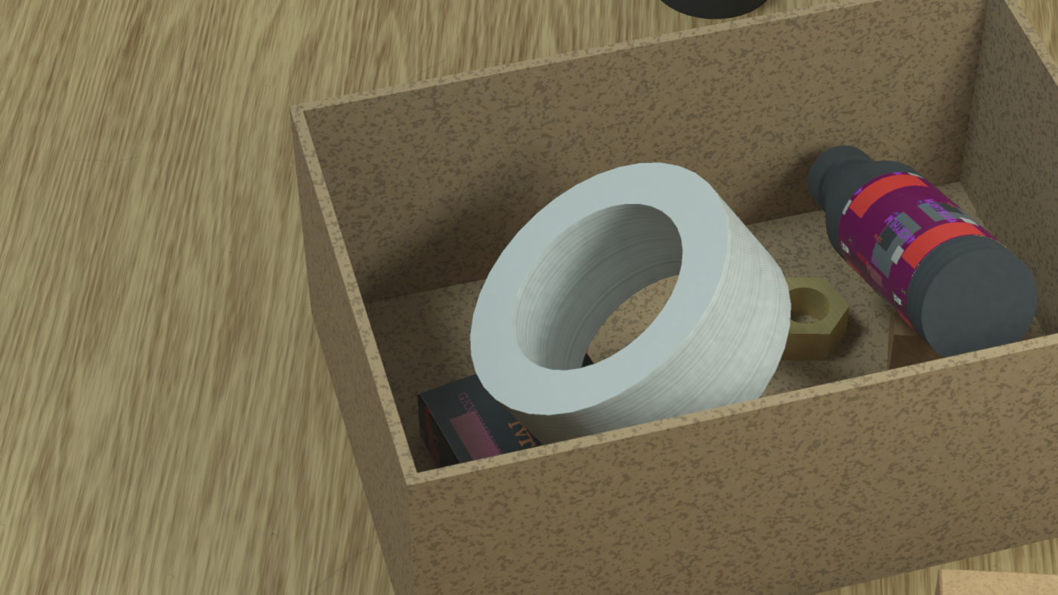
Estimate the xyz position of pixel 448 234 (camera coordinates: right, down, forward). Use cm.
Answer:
(-3.4, -2.7, 107.9)

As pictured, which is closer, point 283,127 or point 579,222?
point 579,222

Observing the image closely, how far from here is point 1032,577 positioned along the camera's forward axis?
35.45 inches

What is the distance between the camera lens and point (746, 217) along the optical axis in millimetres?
1121

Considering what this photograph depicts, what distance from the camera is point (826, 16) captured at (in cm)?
104.7

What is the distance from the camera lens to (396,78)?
1198 mm

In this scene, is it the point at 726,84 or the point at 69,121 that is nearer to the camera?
the point at 726,84

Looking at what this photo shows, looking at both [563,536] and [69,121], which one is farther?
[69,121]

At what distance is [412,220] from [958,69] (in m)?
0.242

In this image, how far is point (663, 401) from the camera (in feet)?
3.058

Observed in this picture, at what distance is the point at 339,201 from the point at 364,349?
0.141 meters

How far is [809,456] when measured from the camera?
0.927 metres

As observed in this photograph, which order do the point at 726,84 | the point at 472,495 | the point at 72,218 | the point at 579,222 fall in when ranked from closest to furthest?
1. the point at 472,495
2. the point at 579,222
3. the point at 726,84
4. the point at 72,218

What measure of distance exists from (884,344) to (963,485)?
12.2 cm

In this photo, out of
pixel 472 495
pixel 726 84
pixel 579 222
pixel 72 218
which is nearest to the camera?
pixel 472 495

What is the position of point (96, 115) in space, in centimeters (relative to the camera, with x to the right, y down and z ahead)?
(-20.0, -8.4, 118.3)

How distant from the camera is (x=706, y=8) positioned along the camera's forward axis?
1220mm

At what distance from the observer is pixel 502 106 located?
3.392 feet

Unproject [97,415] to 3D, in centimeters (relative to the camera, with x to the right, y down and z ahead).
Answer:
(-17.8, 4.9, 105.8)

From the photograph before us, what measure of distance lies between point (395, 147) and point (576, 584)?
0.203m

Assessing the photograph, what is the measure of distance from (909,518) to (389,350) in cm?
23.7

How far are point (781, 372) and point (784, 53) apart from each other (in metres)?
0.133

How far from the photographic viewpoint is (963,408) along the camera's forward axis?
0.931 meters
